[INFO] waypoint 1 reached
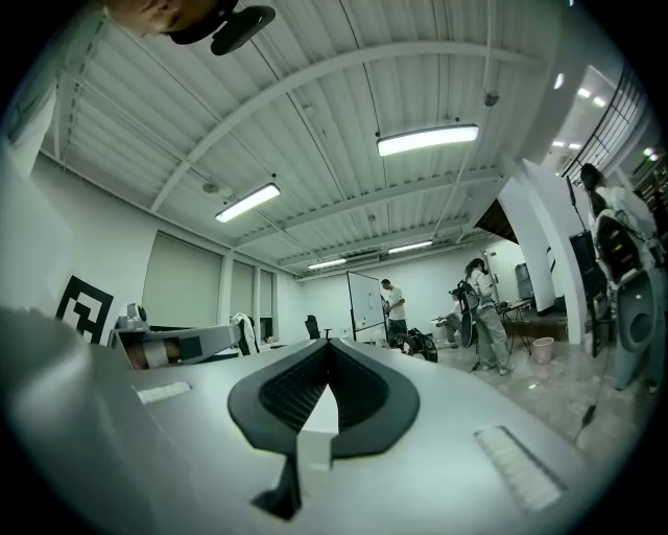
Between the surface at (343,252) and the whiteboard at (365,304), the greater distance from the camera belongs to the surface at (343,252).
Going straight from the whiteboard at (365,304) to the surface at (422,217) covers 2.40 meters.
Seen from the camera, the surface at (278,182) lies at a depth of 2.02 meters.
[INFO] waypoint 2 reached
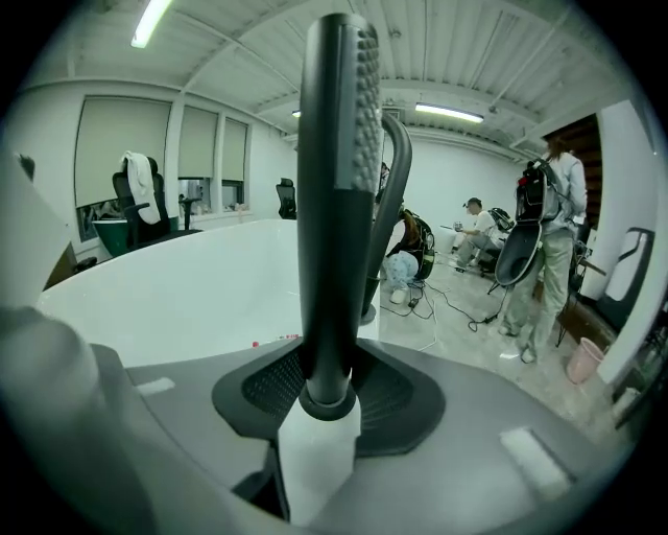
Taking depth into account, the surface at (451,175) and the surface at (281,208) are 3.82 meters apart.
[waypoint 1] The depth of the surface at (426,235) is 3.56 meters.
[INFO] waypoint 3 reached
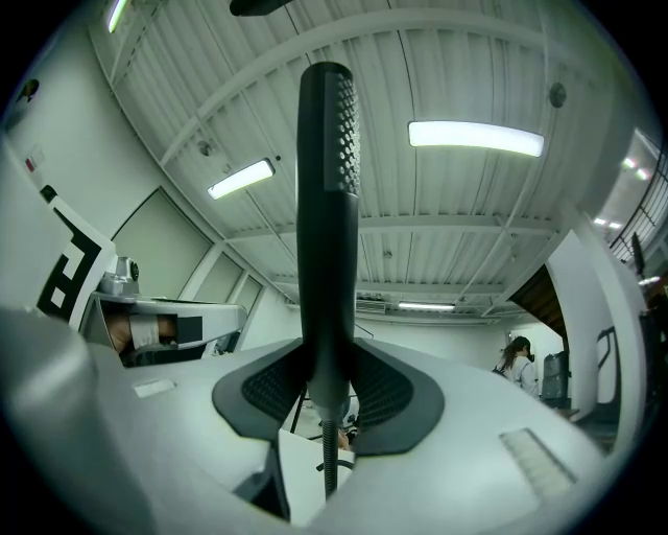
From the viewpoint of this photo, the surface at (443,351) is 3.15 meters away.
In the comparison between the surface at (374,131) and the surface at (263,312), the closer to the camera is the surface at (374,131).
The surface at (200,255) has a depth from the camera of 2.67 meters.
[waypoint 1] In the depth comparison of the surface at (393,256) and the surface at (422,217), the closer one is the surface at (422,217).
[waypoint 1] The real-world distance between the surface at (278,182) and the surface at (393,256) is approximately 3.98 meters.
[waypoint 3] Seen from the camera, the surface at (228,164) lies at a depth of 1.41 meters.
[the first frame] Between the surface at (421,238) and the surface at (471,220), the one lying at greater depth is the surface at (421,238).
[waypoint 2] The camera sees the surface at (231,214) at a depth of 3.10 meters.
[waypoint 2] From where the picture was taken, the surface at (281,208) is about 2.96 meters away.
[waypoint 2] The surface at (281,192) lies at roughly 2.86 meters from the camera.
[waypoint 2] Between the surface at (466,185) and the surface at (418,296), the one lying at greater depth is the surface at (466,185).
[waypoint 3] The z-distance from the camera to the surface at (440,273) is 2.51 meters.
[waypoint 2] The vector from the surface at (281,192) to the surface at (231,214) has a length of 1.31 meters.
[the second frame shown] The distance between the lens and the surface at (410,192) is 3.30 meters.
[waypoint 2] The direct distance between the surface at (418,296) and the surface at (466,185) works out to 3.32 meters.
